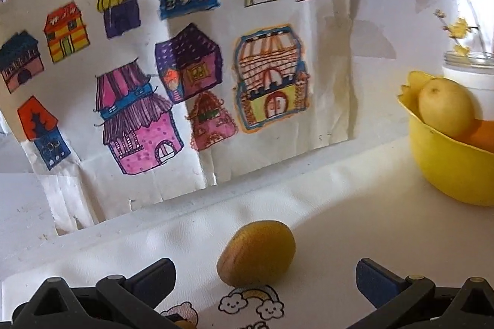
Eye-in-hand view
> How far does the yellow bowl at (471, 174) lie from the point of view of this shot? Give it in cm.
approximately 22.0 centimetres
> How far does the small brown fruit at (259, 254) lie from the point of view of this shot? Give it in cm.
approximately 21.8 centimetres
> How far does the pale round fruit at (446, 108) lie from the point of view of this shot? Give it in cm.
approximately 19.7 centimetres
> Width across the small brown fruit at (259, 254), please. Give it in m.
approximately 0.065 metres
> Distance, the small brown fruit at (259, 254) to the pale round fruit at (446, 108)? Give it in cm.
approximately 20.2 centimetres
